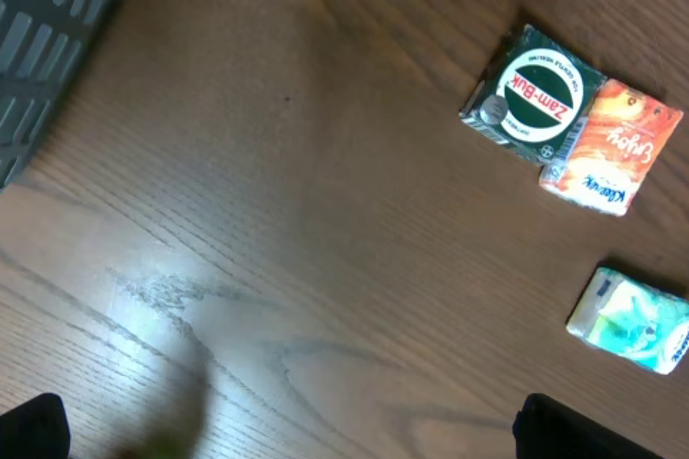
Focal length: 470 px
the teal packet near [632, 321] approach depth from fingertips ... 7.7 inches
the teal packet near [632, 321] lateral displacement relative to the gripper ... 9.4 inches to the right
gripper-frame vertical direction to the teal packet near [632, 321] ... down
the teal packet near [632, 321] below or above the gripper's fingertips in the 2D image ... above
